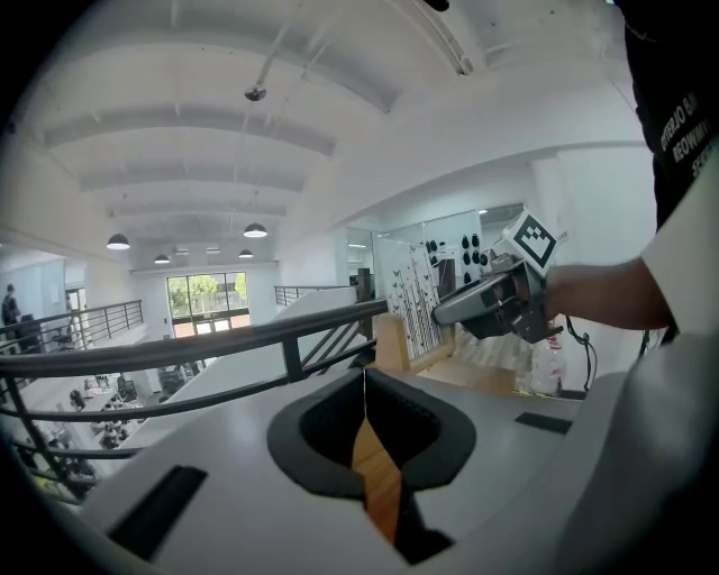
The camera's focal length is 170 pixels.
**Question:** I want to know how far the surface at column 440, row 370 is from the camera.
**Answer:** Around 67.0 cm.

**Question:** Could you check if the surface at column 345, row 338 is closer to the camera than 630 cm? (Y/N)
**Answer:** Y.

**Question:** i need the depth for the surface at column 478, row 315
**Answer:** Its depth is about 17.0 cm.

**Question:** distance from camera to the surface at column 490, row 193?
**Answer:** That's 207.7 cm.

